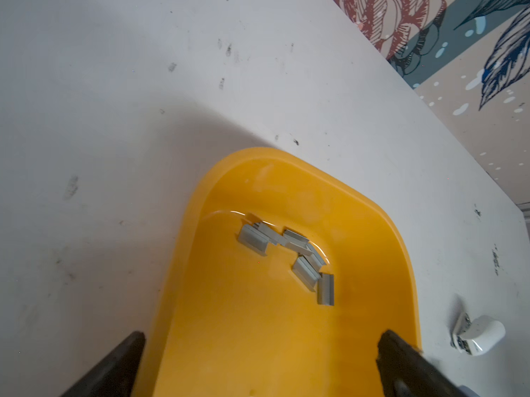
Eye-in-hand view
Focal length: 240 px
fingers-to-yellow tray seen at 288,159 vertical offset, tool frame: Up: 2 inches
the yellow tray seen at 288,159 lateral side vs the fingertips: Right
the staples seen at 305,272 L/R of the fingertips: Right
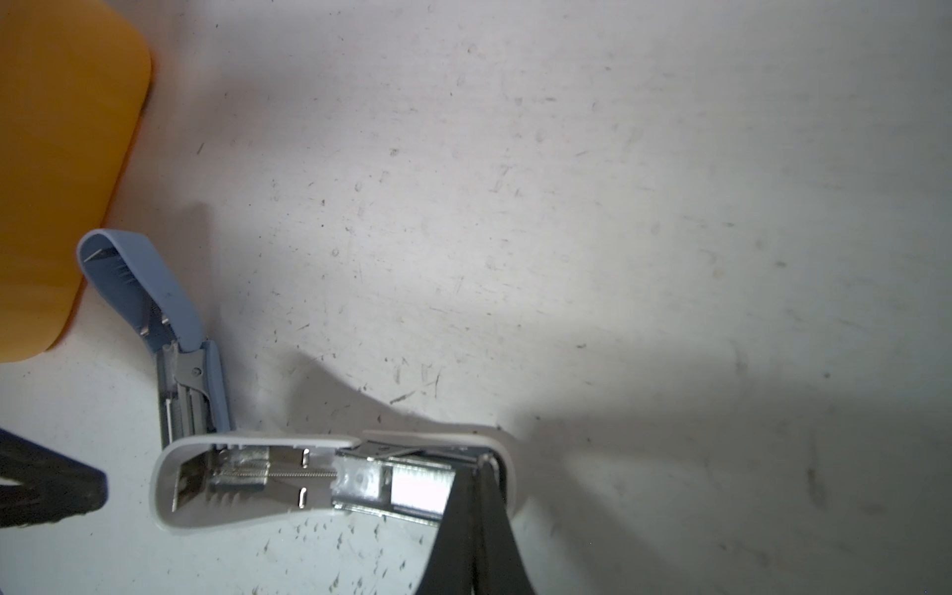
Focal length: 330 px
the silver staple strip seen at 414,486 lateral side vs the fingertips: Left
